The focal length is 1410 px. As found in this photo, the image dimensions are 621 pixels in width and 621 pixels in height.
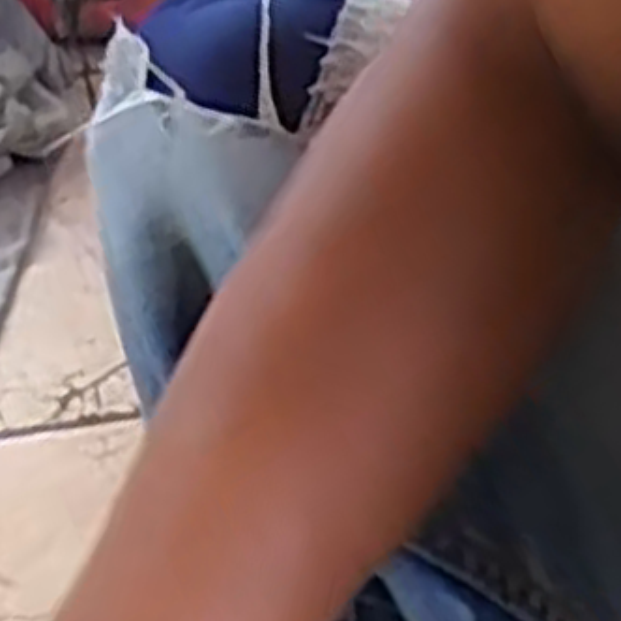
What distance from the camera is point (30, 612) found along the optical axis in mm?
768

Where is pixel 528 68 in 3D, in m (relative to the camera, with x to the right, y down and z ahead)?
(0.052, -0.058, 0.339)

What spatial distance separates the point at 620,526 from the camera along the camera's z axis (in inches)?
15.31

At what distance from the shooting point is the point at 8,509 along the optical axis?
2.707ft

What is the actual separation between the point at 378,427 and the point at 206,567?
53mm

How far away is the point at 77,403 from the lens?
34.66 inches

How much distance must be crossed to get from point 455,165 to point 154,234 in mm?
123

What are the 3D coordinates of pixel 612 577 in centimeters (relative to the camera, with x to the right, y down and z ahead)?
(7.8, 6.9, 38.5)

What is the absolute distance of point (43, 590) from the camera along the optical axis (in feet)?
2.574

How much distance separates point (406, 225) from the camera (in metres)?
0.337

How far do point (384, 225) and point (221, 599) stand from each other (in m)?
0.094

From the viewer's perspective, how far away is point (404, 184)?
33.6 cm

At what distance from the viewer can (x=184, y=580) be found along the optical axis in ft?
1.068

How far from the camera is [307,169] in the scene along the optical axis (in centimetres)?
35.3

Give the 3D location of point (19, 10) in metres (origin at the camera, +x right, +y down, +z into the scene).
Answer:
(-0.229, -0.236, 1.082)

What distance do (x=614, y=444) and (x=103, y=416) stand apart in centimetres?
52.0
